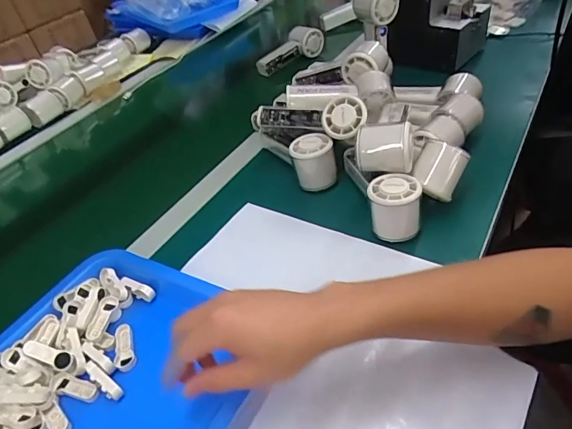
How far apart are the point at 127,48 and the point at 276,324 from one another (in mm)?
990

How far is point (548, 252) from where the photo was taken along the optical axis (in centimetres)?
34.1

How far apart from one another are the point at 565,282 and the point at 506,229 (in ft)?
2.896

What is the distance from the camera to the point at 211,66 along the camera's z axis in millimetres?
1256

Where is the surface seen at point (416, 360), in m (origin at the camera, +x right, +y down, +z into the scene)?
(0.117, 0.132, 0.393)

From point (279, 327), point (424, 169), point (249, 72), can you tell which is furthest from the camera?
point (249, 72)

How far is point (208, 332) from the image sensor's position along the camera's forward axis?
300 mm

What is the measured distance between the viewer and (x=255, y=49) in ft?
4.460

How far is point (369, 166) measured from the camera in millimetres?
500

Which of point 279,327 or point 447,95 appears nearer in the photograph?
point 279,327

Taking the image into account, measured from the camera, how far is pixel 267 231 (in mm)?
562

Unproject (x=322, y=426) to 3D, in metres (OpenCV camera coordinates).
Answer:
(0.029, 0.170, 0.351)

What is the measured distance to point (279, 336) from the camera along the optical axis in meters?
0.301

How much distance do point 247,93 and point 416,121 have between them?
3.032 ft

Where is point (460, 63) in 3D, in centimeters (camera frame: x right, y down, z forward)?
(32.0, -27.8, 80.2)

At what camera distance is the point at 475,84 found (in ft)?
2.110

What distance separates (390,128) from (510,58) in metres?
0.479

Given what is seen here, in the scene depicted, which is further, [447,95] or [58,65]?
[58,65]

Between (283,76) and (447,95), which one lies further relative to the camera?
(283,76)

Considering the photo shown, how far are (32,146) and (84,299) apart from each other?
53.8cm

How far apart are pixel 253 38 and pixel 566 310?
1201 mm

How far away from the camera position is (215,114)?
1403 millimetres

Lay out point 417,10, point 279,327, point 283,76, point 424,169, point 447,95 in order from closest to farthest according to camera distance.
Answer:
point 279,327 → point 424,169 → point 447,95 → point 417,10 → point 283,76
